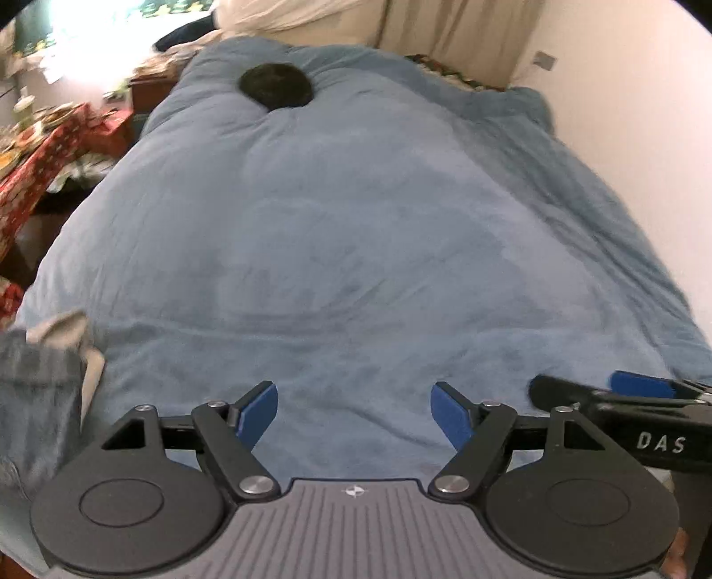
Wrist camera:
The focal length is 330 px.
Please report the distance between the lens and the surface at (395, 490).
Answer: Looks like 61 mm.
What's the depth of the blue blanket at (356, 232) in this frame?
Answer: That's 539 mm.
Out of the surface at (176, 377) and the surface at (483, 99), which one is the farther away?
Answer: The surface at (483, 99), by depth.
